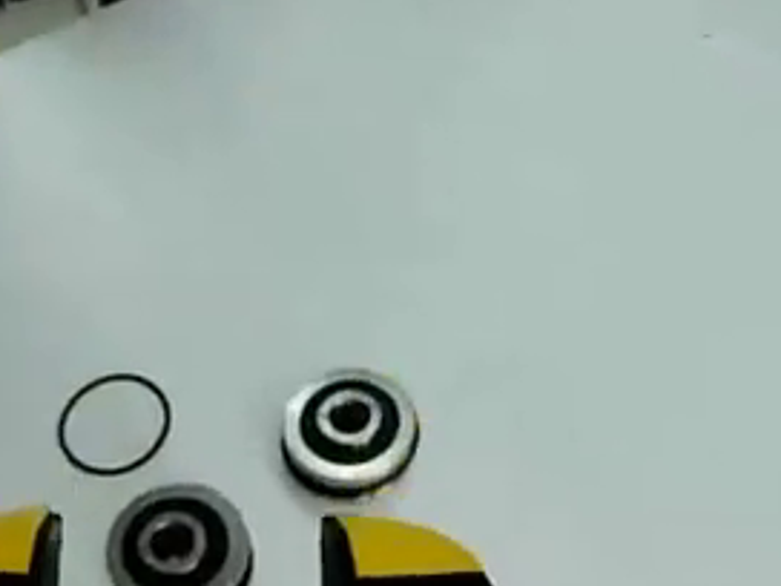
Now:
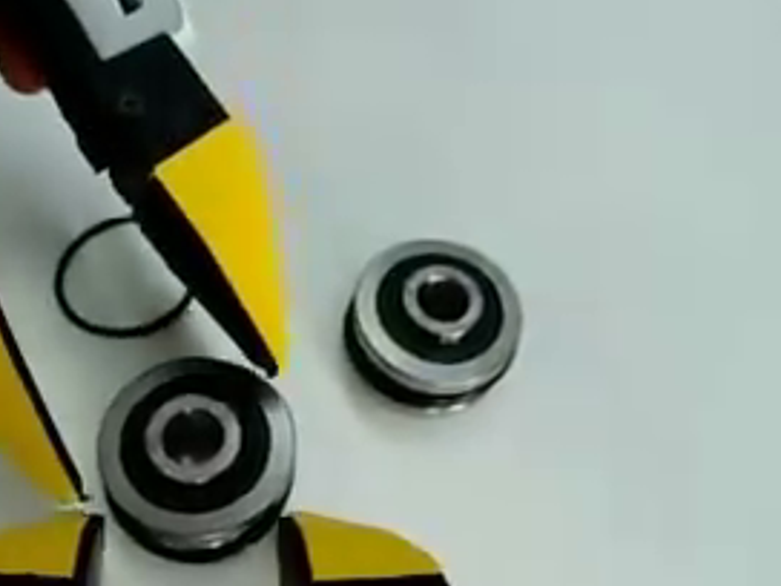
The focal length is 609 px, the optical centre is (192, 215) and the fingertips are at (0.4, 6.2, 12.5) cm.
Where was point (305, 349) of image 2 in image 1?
[255, 464]
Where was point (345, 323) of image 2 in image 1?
[281, 443]
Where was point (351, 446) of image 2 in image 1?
[301, 531]
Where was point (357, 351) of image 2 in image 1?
[292, 464]
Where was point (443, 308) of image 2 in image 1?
[351, 423]
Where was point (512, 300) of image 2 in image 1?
[408, 406]
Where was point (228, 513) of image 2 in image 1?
out of view
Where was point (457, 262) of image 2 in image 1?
[362, 385]
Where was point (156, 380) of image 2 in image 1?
[142, 504]
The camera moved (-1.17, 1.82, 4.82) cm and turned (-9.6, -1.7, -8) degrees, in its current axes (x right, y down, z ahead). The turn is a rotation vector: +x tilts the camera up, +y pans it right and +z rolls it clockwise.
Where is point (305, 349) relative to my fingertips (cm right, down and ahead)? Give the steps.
In image 1: (255, 464)
Lens distortion: noticeable, but triangulation still works here
Without the rotation = (255, 464) rotated by (9.6, 1.7, 8) degrees = (243, 359)
Shift in x = 243 - 305 = -62 px
Pixels from centre = 243 - 192 = 51 px
Depth = (focal length * move right - pixels from centre * move ahead) / shift = (609 * (-1.17) - 51 * 4.82) / (-62) = (-712.53 - 245.82) / (-62) = -958.35 / (-62) = 15.5 cm
Right of the camera: about 3.0 cm
Down from the camera: about 3.5 cm
From the fingertips = (right, down, depth) - fingertips = (3.0, 3.5, 15.5) - (0.4, 6.2, 12.5) = (2.6, -2.7, 3.0) cm
Between the fingers? no
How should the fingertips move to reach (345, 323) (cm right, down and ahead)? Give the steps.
In image 1: (281, 443)
Lens distortion: small
Without the rotation = (281, 443) rotated by (9.6, 1.7, 8) degrees = (270, 344)
Shift in x = 270 - 345 = -75 px
Pixels from centre = 270 - 192 = 78 px
Depth = (focal length * move right - pixels from centre * move ahead) / shift = (609 * (-1.17) - 78 * 4.82) / (-75) = (-712.53 - 375.96) / (-75) = -1088.49 / (-75) = 14.5 cm
Right of the camera: about 3.8 cm
Down from the camera: about 2.7 cm
From the fingertips = (right, down, depth) - fingertips = (3.8, 2.7, 14.5) - (0.4, 6.2, 12.5) = (3.4, -3.5, 2.0) cm
Between the fingers? no
